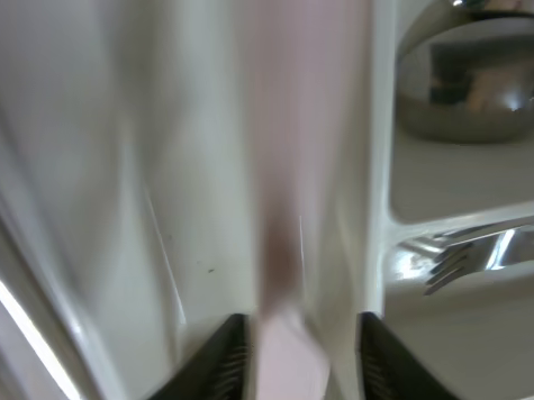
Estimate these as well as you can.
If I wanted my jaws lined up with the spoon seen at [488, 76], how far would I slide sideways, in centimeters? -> About 6.6cm to the right.
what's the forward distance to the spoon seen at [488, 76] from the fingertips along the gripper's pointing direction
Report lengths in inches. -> Roughly 2.6in ahead of the tips.
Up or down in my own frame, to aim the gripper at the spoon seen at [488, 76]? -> It's up.
